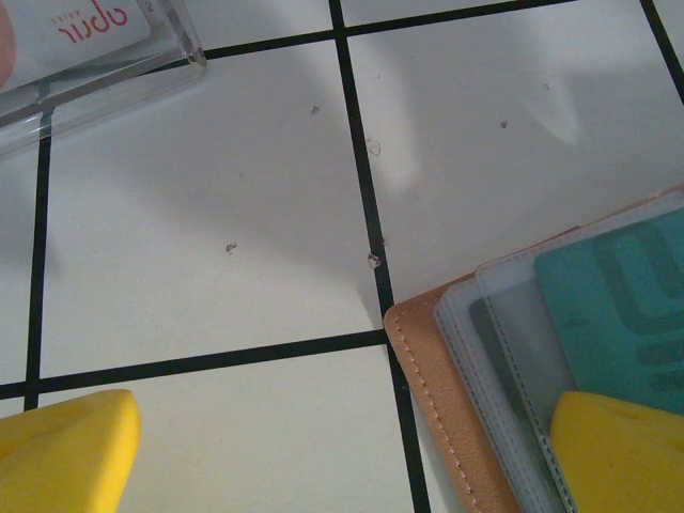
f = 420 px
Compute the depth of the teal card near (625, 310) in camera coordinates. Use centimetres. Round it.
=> Approximately 10cm.
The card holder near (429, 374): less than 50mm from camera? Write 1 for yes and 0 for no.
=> 0
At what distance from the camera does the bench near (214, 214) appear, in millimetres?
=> Maybe 125mm.
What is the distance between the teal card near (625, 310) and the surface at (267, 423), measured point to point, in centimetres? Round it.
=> approx 9cm
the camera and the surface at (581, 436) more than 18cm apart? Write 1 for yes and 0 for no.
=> 0
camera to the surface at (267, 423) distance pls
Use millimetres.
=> 109mm.
